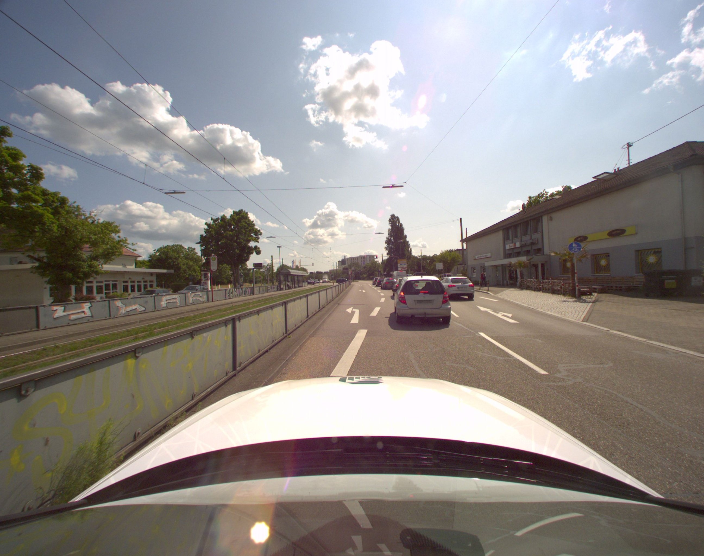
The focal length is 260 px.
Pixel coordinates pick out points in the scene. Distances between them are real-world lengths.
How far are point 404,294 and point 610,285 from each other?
16.0 meters

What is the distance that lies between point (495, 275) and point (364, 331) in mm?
27618

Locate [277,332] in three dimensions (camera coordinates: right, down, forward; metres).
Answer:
(-1.76, 1.24, 5.89)

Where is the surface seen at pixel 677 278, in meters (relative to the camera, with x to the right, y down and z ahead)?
(15.74, 0.12, 12.93)

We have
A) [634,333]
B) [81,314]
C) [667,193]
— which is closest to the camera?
[634,333]

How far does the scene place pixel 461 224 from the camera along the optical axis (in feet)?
156

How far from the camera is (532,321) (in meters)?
8.74

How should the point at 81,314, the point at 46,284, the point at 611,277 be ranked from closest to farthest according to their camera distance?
the point at 81,314 → the point at 611,277 → the point at 46,284

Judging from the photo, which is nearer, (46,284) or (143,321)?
(143,321)

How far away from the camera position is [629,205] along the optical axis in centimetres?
1663

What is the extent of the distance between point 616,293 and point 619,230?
222 inches

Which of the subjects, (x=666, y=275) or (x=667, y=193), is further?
(x=667, y=193)

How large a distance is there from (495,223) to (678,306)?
31.4 m

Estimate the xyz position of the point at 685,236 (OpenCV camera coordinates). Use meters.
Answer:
(17.31, -2.06, 13.87)

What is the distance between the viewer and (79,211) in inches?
840

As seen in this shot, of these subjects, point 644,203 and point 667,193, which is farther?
point 644,203

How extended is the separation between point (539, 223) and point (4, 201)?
40.5 m

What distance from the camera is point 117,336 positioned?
8707 millimetres

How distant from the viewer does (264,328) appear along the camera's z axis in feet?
16.7

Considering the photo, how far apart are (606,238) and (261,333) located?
23.6 meters

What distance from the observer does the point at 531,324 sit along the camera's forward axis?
324 inches

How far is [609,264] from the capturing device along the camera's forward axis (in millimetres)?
18338

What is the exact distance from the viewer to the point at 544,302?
43.6ft
